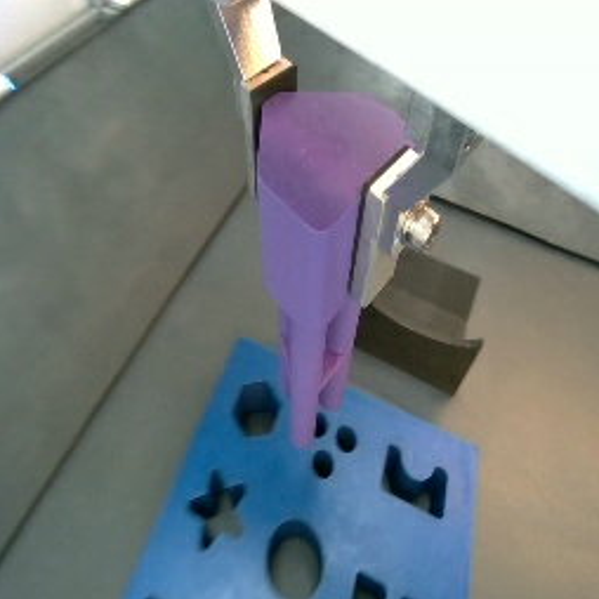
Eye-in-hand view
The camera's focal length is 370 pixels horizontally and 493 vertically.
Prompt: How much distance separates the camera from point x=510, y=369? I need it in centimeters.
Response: Point x=510, y=369 lies at roughly 40.7 centimeters from the camera.

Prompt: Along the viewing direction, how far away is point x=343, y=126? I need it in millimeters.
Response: The depth of point x=343, y=126 is 151 millimeters.

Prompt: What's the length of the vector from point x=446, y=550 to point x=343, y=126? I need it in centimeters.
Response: Taking depth into account, point x=446, y=550 and point x=343, y=126 are 24.7 centimeters apart.

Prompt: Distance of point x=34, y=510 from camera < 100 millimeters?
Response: no

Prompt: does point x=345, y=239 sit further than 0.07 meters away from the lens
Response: yes

